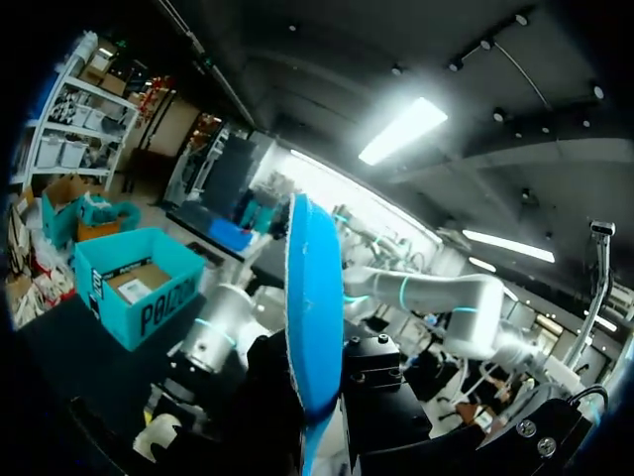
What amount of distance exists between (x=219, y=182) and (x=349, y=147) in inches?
131.58

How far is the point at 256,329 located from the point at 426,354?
1837 millimetres

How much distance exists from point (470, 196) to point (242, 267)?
3.82 meters

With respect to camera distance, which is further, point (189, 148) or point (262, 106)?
point (262, 106)

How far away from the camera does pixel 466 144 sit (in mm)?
2010

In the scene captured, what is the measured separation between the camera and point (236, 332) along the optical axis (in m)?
0.38

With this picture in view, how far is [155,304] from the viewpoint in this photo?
0.40 meters

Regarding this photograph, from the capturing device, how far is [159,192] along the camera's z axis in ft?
10.63

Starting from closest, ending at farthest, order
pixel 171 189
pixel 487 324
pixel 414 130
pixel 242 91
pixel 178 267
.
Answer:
pixel 487 324 < pixel 178 267 < pixel 414 130 < pixel 242 91 < pixel 171 189

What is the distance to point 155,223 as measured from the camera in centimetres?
257.0

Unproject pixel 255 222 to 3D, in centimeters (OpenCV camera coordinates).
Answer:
(-68.2, -21.0, 202.7)

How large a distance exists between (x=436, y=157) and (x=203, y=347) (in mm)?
3492

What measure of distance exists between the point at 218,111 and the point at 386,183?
4.21 meters

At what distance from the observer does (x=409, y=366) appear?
5.769ft

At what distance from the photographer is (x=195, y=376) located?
278 millimetres

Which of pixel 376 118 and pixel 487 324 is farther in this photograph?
pixel 376 118

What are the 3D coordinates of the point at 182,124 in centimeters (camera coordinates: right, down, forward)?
(-273.3, -232.1, 290.7)

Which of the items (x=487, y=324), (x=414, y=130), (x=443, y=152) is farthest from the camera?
(x=443, y=152)

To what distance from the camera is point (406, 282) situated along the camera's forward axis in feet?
1.71

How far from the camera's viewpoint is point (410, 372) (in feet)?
5.60

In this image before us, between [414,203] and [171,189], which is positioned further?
[414,203]

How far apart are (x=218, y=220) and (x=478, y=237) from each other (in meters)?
4.76

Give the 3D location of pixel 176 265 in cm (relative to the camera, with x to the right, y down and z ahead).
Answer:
(-58.5, 8.7, 68.8)
